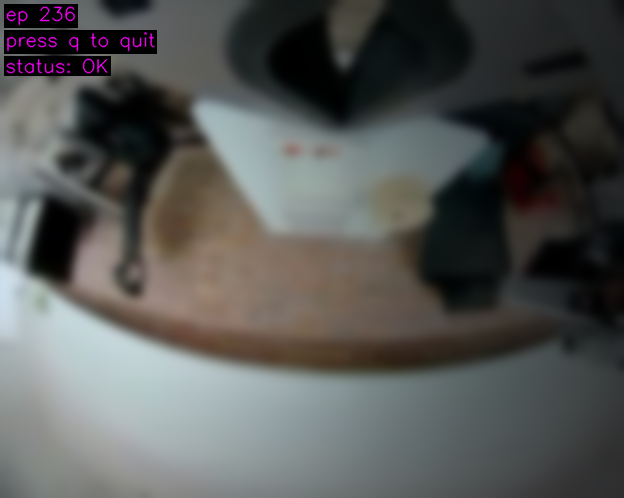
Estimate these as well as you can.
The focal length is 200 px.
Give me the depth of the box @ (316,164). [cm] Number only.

41.6

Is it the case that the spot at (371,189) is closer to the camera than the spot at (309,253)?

yes

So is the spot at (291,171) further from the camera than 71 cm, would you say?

no

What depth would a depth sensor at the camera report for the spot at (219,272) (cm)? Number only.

113.8

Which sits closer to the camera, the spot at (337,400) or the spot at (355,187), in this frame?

spot at (355,187)

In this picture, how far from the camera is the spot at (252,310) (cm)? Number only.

107.8

